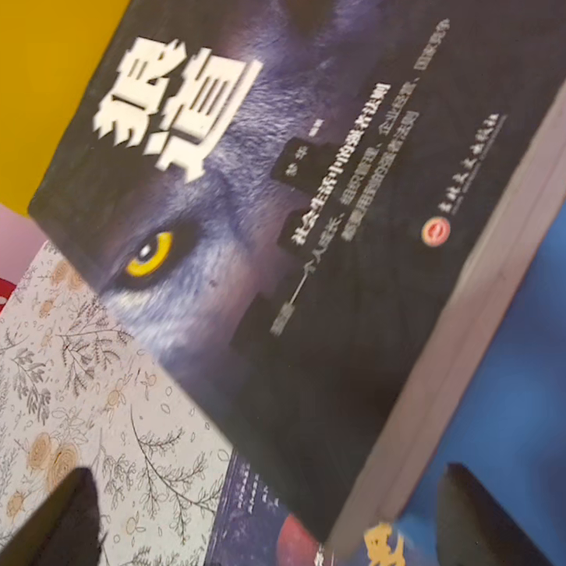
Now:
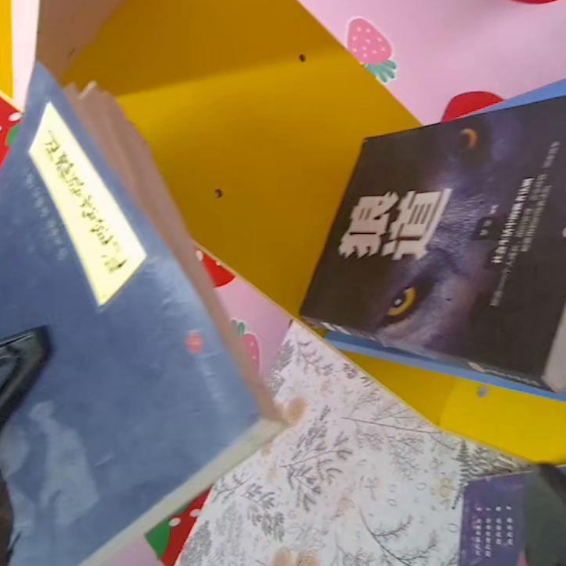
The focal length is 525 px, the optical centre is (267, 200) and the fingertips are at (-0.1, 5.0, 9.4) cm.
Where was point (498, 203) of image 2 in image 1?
[326, 117]
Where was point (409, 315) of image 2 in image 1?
[153, 285]
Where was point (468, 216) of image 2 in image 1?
[276, 127]
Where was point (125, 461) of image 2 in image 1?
out of view
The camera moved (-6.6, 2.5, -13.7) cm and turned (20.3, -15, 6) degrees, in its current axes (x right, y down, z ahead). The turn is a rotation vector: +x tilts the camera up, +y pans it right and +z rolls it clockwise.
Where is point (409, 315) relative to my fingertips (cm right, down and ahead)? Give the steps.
In image 1: (153, 285)
Lens distortion: small
Corrected for the turn = (153, 285) rotated by (-20.3, 15, -6) degrees = (309, 499)
Disparity in y = 499 - 315 = 184 px
Pixels from centre = 499 - 200 = 299 px
Depth = (focal length * move down - pixels from centre * move ahead) / disparity = (525 * 2.5 - 299 * (-13.7)) / 184 = (1312.5 - (-4096.3)) / 184 = 5408.8 / 184 = 29.4 cm
Right of the camera ≈ 8.0 cm
Down from the camera ≈ 6.0 cm
From the fingertips = (right, down, depth) - fingertips = (8.0, 6.0, 29.4) - (-0.1, 5.0, 9.4) = (8.1, 1.0, 20.0) cm
Between the fingers? no
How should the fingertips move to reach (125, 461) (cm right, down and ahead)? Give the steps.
In image 1: out of view, so can't triangulate
Depth ≈ 18.7 cm
Right of the camera ≈ -5.0 cm
Down from the camera ≈ 8.7 cm
From the fingertips = (right, down, depth) - fingertips = (-5.0, 8.7, 18.7) - (-0.1, 5.0, 9.4) = (-4.9, 3.7, 9.3) cm
Between the fingers? no
